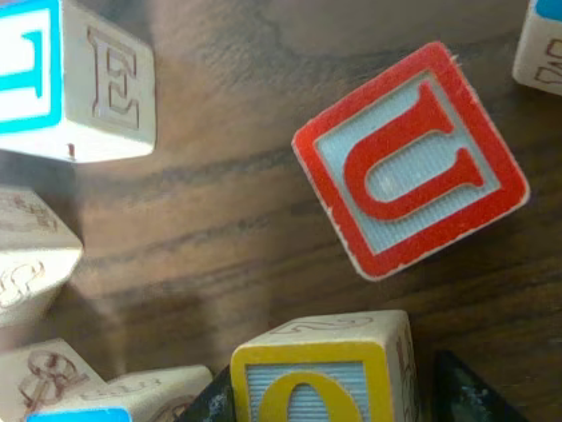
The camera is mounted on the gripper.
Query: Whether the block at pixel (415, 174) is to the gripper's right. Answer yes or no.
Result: yes
